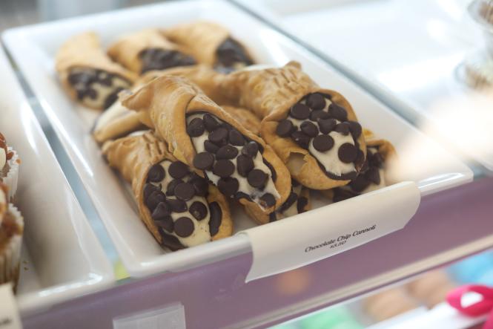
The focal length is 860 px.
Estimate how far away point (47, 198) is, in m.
0.425
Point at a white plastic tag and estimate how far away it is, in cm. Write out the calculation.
Pixel: (330, 229)
Edges: (254, 257), (419, 196)
Apparent span = sqrt((419 - 254)^2 + (257 - 196)^2) = 176 px
Physical span: about 8.5 cm
Distance from the camera = focal length * physical span / apparent span = 860 * 8.5 / 176 = 41.5 cm
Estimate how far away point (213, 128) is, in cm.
42.0
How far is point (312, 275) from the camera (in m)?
0.439
